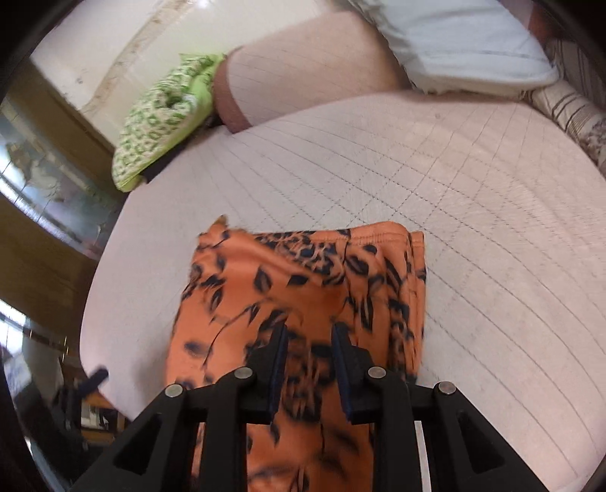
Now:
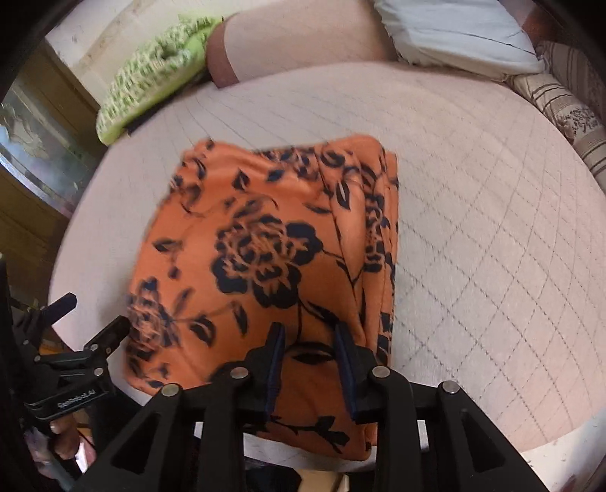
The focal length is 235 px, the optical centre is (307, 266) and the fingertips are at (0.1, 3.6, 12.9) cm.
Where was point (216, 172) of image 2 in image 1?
[235, 265]
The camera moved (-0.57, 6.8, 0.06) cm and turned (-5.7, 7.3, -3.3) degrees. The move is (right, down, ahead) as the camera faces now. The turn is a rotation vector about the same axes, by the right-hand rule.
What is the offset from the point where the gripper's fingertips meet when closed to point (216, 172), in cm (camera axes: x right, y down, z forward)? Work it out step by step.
Match in image 1: (235, 265)
Lens distortion: too large to triangulate
Depth ≈ 21.4 cm
Right of the camera ≈ -9.3 cm
Down from the camera ≈ -9.7 cm
Offset = (right, down, depth) - fingertips = (-9.3, -9.7, 21.4) - (0.1, 3.6, 12.9) = (-9.4, -13.3, 8.5) cm
If I closed now, would that point be between the fingertips? no
